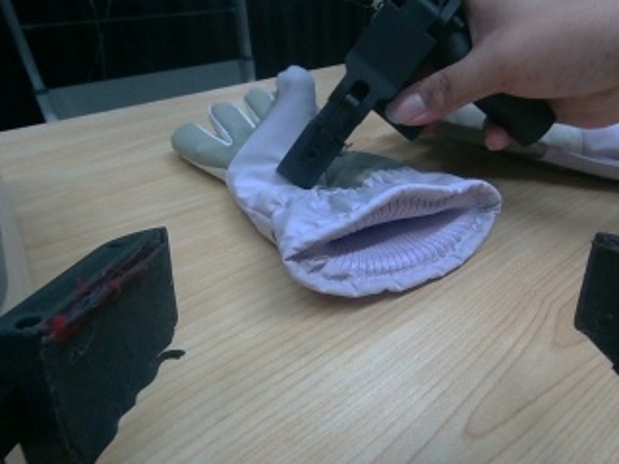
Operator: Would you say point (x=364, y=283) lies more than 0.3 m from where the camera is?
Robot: Nope.
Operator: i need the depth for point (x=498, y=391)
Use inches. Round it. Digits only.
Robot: 6
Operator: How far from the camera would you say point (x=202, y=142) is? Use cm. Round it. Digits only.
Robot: 30
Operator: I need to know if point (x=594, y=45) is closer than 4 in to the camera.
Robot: Nope.
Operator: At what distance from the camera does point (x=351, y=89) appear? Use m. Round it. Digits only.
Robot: 0.20
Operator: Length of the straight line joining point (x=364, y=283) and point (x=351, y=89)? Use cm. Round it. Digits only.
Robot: 9
